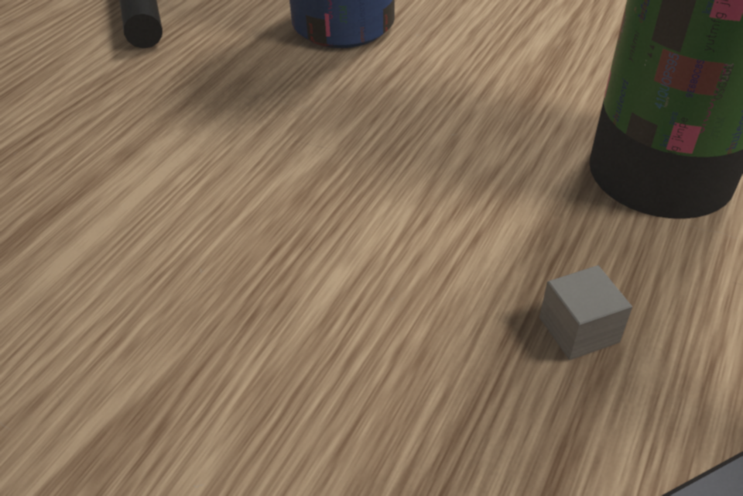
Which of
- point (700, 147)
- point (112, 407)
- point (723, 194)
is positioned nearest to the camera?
point (112, 407)

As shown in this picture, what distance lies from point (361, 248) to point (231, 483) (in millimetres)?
132

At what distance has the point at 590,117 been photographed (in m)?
0.44

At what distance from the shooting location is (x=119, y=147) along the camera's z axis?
43.0 cm

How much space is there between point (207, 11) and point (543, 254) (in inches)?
12.49

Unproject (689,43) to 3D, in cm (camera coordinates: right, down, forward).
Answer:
(13.3, -8.5, 31.4)

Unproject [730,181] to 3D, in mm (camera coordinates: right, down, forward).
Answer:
(176, -32, 368)

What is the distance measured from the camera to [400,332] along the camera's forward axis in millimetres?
333

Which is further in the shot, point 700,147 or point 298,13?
point 298,13

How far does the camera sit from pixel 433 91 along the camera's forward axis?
1.512ft

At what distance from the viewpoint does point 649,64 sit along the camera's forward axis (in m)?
0.33

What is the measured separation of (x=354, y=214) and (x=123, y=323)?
0.12 m

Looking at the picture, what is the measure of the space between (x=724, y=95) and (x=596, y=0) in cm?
23.7

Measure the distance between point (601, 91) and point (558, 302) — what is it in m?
0.20

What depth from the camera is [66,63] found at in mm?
493

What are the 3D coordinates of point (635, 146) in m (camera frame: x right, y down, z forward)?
(0.127, -0.049, 0.361)

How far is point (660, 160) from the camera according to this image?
0.36 metres

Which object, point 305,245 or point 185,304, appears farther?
point 305,245

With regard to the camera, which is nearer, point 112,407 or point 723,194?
point 112,407

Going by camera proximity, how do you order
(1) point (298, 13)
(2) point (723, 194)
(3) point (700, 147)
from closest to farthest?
1. (3) point (700, 147)
2. (2) point (723, 194)
3. (1) point (298, 13)

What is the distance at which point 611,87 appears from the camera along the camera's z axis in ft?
1.20

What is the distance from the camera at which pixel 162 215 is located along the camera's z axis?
389 mm

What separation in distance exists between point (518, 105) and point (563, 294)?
0.17m
